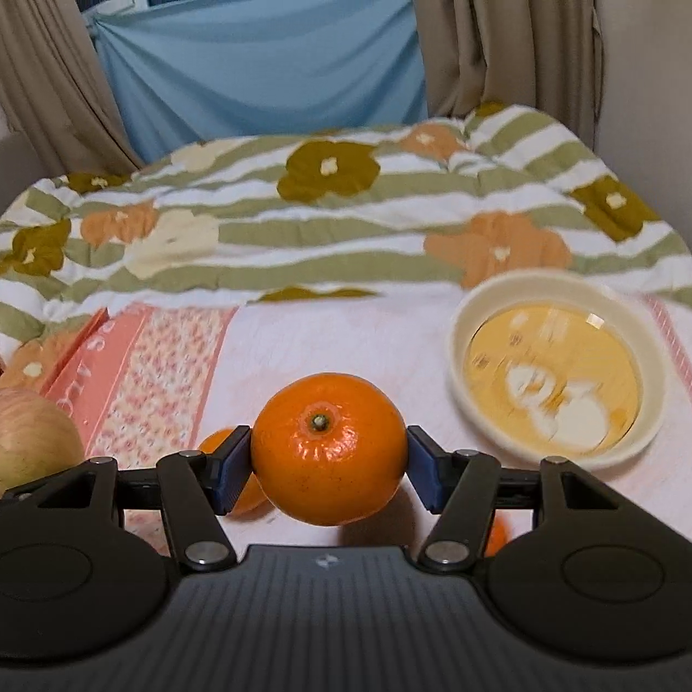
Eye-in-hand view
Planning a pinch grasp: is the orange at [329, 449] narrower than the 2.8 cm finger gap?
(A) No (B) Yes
A
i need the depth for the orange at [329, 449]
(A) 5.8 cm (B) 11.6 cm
B
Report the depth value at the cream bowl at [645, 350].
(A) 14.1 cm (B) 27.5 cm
B
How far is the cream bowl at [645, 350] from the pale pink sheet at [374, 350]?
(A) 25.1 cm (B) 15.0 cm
A
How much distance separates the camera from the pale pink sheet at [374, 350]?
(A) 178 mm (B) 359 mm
B
